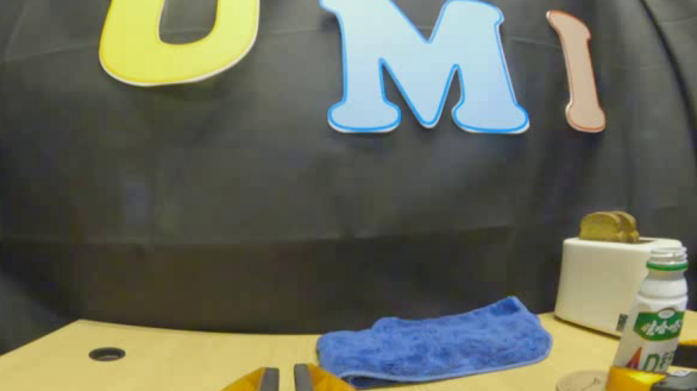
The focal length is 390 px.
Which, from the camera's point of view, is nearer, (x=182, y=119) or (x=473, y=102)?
(x=182, y=119)

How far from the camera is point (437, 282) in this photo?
62.2 cm

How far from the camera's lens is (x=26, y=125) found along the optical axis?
1.626 feet

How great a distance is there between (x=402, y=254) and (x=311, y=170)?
0.692ft

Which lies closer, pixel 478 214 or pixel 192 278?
pixel 192 278

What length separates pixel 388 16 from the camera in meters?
0.623

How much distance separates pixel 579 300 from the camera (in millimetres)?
550

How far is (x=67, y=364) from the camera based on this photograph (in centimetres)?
38.2

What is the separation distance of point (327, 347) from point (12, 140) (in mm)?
675

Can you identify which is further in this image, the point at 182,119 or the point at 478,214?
the point at 478,214

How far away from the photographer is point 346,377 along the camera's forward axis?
41.0 centimetres

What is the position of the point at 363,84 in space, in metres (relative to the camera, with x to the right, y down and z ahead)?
(0.028, -0.203, 0.605)

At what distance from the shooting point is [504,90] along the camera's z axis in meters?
0.643

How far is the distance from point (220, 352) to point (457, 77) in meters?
0.640

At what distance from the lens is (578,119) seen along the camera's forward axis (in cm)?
67.0

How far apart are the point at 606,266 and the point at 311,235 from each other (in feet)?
1.595

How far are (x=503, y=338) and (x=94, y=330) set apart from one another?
0.666m

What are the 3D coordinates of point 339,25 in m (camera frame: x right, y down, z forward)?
(-0.005, -0.334, 0.610)

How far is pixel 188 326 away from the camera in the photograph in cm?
57.7

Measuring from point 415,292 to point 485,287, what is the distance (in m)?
0.133

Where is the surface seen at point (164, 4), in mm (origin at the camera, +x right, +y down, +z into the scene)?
(-318, -405, 563)
